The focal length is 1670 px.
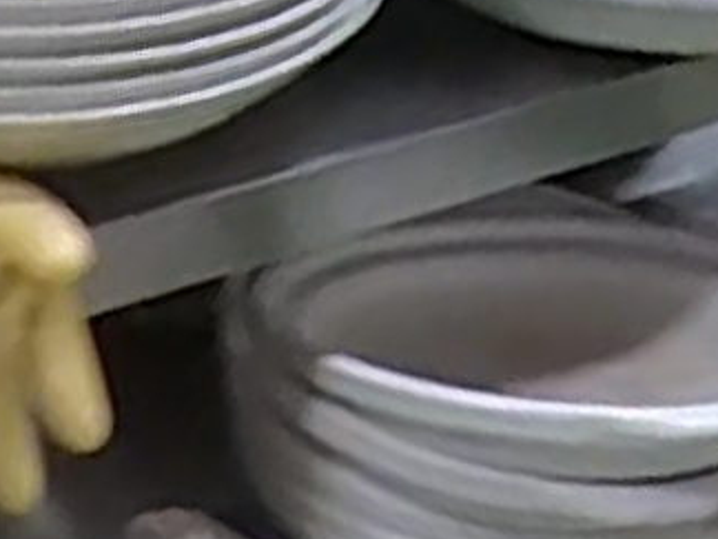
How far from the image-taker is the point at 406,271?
3.335 feet

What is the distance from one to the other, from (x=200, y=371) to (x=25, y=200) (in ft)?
1.18

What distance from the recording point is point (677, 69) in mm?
858

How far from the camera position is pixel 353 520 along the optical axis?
0.87m

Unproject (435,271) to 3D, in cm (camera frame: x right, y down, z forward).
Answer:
(4.5, 0.2, 101.6)

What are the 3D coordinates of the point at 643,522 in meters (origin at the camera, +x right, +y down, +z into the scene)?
(0.139, 0.124, 0.831)

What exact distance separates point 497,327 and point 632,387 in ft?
0.29

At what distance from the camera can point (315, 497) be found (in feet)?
2.91

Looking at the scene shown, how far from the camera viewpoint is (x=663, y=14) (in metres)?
0.78

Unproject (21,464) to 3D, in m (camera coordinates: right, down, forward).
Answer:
(-0.137, 0.079, 0.669)

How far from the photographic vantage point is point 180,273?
103.8 centimetres

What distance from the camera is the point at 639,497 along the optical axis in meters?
0.82

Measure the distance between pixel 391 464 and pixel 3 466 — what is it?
8.95 inches

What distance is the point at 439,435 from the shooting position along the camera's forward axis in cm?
79.7

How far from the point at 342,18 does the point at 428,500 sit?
253 mm

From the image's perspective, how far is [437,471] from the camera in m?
0.82

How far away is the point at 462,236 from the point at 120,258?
0.21 m

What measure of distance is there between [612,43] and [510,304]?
230 millimetres
